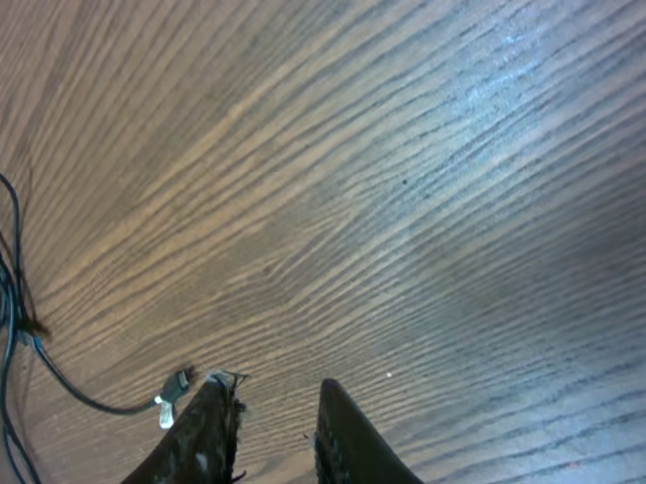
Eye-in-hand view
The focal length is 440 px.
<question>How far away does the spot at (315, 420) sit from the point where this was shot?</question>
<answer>I'd estimate 21.9 cm.</answer>
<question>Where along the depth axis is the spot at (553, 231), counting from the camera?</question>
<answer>15.9 cm.</answer>
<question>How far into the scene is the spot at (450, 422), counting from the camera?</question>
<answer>It's about 18.9 cm away.</answer>
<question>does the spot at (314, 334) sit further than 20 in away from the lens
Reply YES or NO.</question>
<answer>NO</answer>
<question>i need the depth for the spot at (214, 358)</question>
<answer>24.0 cm from the camera.</answer>
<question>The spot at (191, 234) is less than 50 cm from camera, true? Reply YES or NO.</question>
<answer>YES</answer>
